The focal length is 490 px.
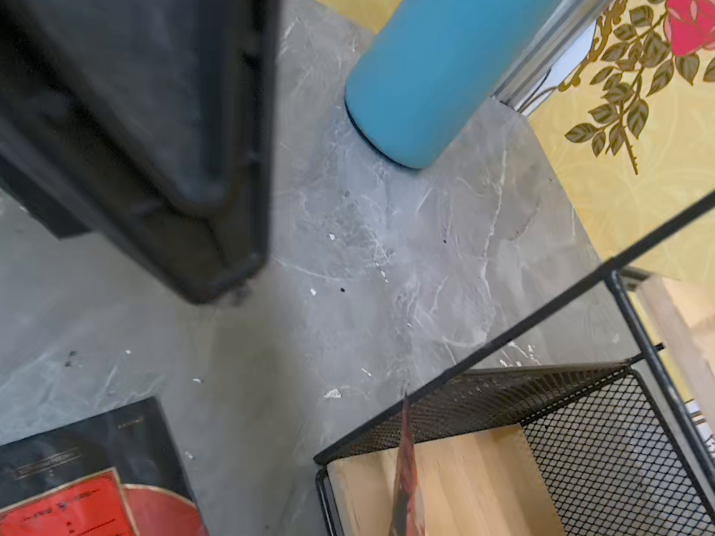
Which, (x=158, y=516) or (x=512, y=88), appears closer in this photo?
(x=158, y=516)

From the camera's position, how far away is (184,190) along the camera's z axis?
0.06m

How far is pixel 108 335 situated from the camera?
20.9 cm

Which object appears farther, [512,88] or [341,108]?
[512,88]

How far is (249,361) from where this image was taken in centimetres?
24.0

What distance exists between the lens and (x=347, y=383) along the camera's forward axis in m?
0.27

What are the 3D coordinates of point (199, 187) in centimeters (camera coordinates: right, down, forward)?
(-2.0, -0.9, 6.6)

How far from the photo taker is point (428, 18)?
1.181 feet

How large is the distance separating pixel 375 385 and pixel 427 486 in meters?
0.06

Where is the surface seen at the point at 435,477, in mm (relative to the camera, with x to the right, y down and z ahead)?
(42, 104, 247)

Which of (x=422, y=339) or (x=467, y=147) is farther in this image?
(x=467, y=147)

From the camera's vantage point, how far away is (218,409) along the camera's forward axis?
0.22 meters

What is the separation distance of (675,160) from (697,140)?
0.03 metres

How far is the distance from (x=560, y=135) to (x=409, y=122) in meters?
0.38

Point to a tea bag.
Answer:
(410, 481)

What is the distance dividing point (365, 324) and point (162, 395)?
132 mm

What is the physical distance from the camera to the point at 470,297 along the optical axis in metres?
0.39

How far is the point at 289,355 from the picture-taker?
25.6 cm
